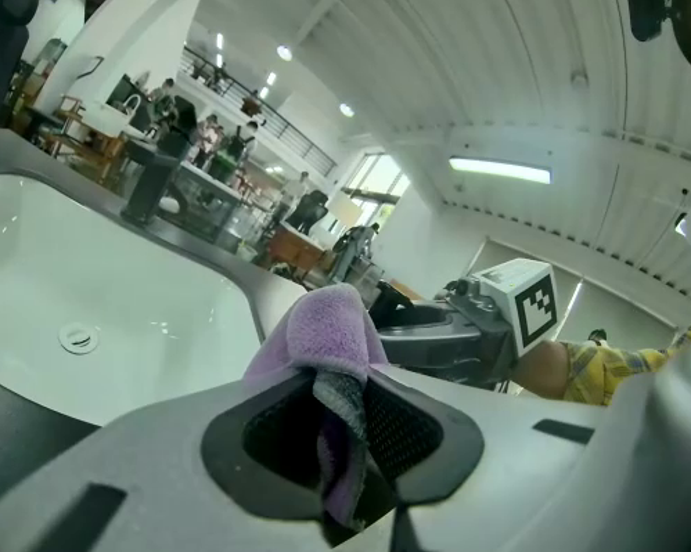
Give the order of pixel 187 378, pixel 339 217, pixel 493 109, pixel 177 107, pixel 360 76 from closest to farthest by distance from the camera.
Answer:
1. pixel 187 378
2. pixel 177 107
3. pixel 493 109
4. pixel 360 76
5. pixel 339 217

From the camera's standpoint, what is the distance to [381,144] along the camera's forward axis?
3016 millimetres

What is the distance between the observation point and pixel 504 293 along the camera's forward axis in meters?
0.15

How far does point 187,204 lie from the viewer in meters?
1.42

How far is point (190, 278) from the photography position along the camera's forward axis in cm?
26.5

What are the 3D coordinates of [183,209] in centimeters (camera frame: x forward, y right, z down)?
(142.6, -136.2, -54.9)

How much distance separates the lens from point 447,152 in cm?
261.1

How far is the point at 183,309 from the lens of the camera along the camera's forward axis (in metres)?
0.21

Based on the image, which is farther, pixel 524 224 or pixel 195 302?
pixel 524 224

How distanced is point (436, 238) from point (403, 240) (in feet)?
2.31

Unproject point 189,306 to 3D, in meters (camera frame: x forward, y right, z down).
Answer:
(0.221, -0.194, 0.041)

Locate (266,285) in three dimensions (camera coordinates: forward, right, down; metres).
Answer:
(0.403, -0.158, 0.021)

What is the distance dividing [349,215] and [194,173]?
12.356 feet

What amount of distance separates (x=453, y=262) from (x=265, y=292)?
4.00m

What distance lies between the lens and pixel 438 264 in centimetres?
387.7

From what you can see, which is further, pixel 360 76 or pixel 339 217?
pixel 339 217

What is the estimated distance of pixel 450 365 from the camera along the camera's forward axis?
0.539 ft

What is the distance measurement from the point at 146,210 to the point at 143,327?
223 mm

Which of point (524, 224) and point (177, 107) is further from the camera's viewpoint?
point (524, 224)

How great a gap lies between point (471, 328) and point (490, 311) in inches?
1.02

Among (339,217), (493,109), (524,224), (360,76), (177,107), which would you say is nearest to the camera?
(177,107)

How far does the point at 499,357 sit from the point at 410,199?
496.5cm

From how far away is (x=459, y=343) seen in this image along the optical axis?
16.0cm
